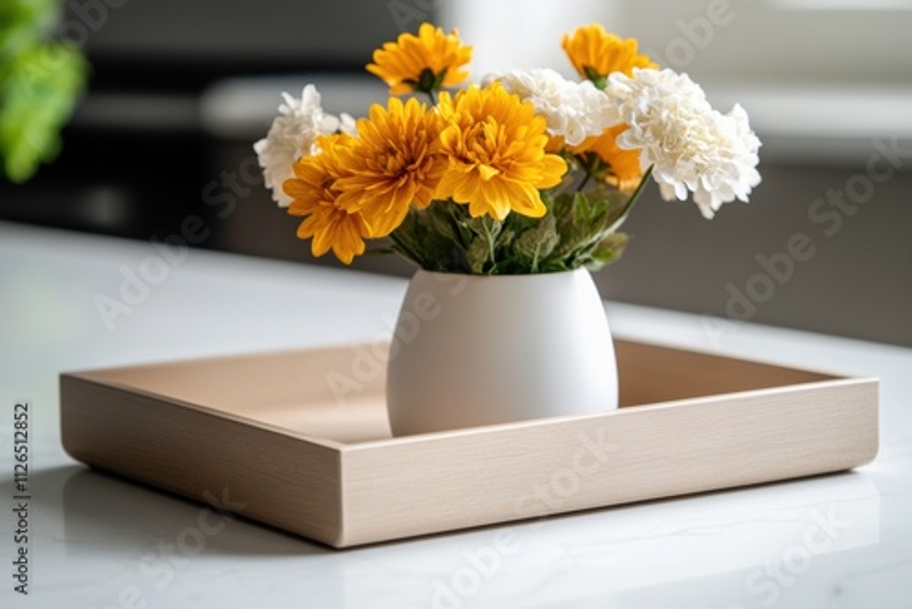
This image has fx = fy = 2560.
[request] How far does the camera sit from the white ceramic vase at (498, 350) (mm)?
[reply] The white ceramic vase at (498, 350) sits about 1265 millimeters away.
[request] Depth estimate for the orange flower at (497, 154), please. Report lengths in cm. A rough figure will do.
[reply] It's roughly 120 centimeters from the lens.
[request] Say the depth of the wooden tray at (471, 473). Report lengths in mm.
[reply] Around 1197 millimeters.
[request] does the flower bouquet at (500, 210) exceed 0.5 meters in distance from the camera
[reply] Yes.
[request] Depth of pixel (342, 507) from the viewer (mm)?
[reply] It's 1167 millimeters away.
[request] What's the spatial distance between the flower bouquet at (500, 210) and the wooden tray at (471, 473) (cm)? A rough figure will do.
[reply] I'd say 12 centimeters.
